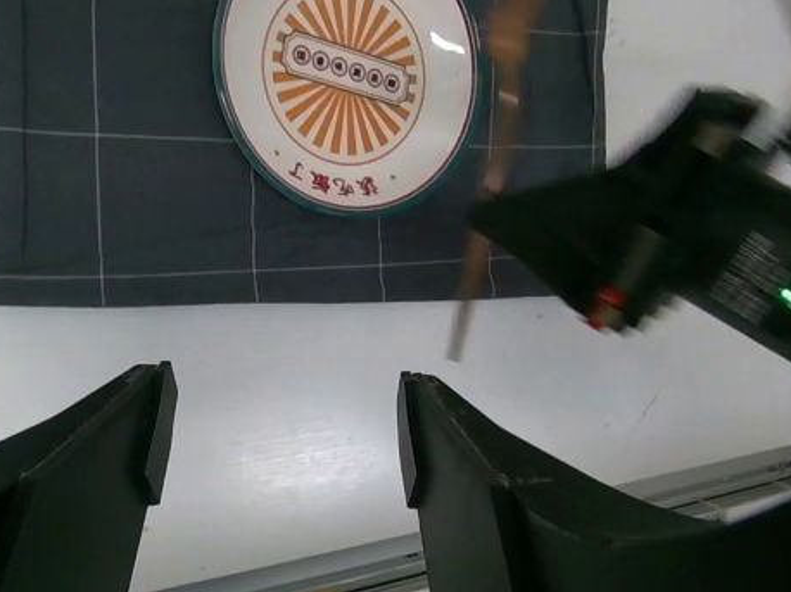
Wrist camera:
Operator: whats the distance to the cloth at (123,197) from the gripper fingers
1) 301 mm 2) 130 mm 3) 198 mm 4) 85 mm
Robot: 1)
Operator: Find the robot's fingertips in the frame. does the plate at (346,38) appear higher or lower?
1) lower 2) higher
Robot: 2)
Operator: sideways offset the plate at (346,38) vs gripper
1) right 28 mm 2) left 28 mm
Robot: 1)
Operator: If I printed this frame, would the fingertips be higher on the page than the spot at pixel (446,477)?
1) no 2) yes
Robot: 2)
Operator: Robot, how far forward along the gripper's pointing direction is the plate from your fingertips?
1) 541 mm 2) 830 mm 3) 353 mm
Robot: 3)
